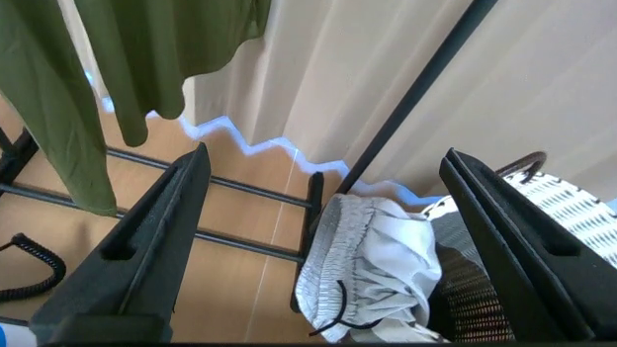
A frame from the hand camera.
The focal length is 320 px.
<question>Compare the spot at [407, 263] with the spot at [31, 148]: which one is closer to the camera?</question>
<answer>spot at [407, 263]</answer>
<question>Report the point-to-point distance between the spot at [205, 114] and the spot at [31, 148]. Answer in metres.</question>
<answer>0.415</answer>
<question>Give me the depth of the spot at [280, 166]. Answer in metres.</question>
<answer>0.931</answer>
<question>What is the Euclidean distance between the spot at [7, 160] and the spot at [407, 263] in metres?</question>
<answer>0.870</answer>
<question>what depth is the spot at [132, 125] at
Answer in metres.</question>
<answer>0.488</answer>
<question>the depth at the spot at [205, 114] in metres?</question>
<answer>0.909</answer>
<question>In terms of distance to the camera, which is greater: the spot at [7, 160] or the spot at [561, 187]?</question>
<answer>spot at [7, 160]</answer>
